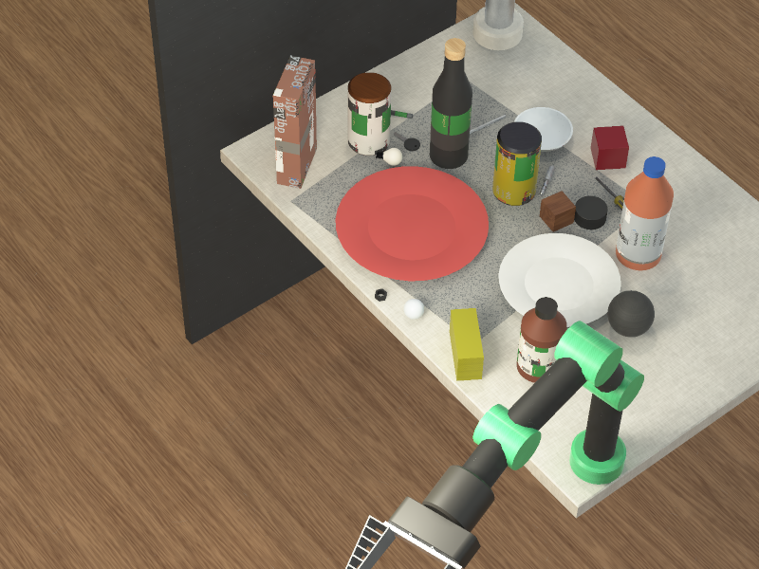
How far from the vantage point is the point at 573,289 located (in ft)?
8.764

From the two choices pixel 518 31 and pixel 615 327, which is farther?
pixel 518 31

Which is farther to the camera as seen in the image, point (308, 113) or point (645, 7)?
point (645, 7)

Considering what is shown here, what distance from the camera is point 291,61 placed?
106.38 inches

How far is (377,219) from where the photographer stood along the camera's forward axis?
275.4cm

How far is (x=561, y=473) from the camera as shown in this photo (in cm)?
247.2

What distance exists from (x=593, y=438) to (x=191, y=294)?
109.4 cm

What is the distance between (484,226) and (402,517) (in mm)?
683

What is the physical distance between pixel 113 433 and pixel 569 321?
1.008 m

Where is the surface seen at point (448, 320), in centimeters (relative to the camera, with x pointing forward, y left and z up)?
(263.8, -9.9, -5.1)

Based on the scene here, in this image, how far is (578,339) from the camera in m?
2.193

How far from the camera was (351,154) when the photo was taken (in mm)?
2846

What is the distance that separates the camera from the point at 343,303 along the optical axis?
11.360ft

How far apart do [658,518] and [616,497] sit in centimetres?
8.2

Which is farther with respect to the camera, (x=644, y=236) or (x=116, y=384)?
(x=116, y=384)

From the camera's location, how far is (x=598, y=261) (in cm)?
269.7

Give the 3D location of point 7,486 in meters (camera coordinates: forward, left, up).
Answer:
(3.192, 0.648, -0.353)
